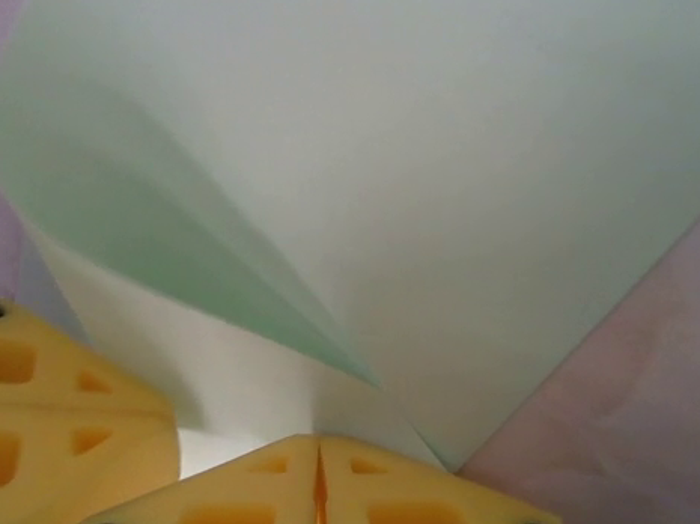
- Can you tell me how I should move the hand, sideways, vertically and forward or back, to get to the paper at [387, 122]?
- 0in right, then 2in up, then 0in back.
